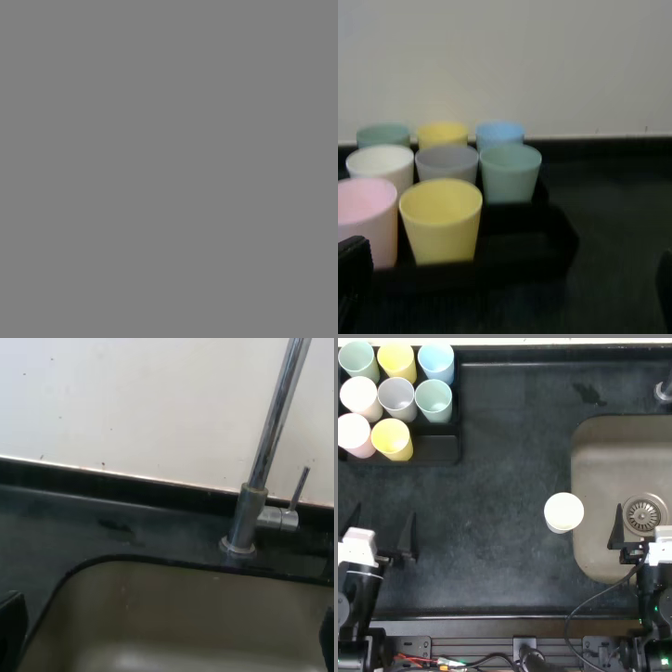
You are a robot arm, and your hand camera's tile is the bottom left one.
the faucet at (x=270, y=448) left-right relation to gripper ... right
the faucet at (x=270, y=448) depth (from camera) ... 37.4 centimeters
